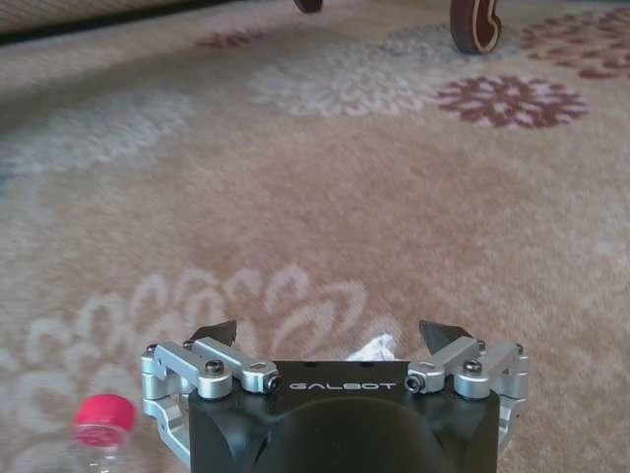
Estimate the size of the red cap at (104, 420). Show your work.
Physical size ≈ 2.8 cm
Endpoints: (104, 394), (104, 445)
Size in pixels = 445 - 394 = 51 px
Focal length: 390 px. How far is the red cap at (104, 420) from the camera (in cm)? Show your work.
Depth = focal length × physical size / size in pixels = 390 × 2.8 / 51 = 21.4 cm
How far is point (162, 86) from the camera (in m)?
0.80
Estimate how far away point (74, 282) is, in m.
0.36
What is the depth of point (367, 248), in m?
0.36
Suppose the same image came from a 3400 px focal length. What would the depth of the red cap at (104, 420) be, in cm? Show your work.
Depth = focal length × physical size / size in pixels = 3400 × 2.8 / 51 = 186.7 cm
